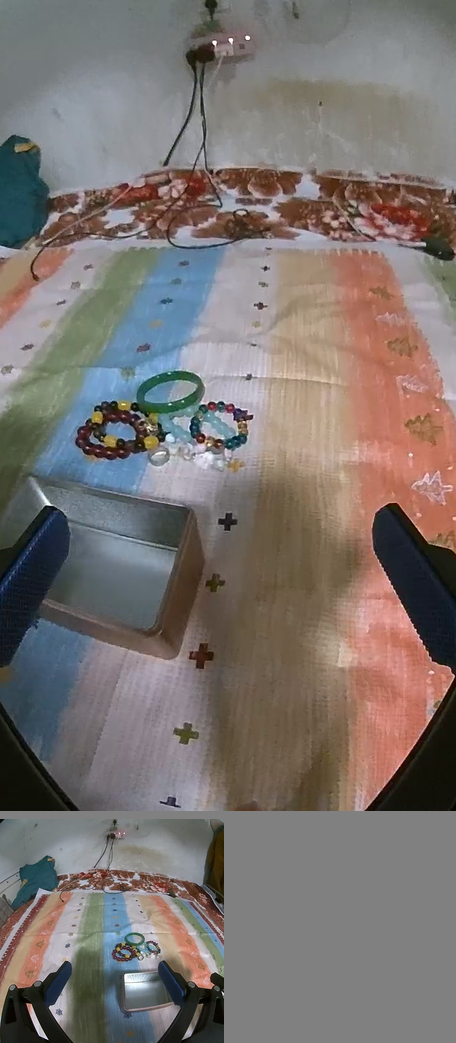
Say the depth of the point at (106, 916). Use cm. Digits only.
50.3
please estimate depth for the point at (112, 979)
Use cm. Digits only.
28.7
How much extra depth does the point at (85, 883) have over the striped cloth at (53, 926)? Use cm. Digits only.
35.0
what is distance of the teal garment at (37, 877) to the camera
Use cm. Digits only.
65.2
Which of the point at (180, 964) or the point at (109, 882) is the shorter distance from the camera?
point at (180, 964)
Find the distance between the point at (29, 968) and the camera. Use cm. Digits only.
27.4
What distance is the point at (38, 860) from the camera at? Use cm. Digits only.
73.8
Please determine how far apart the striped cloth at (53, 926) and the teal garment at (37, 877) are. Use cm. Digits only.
60.2
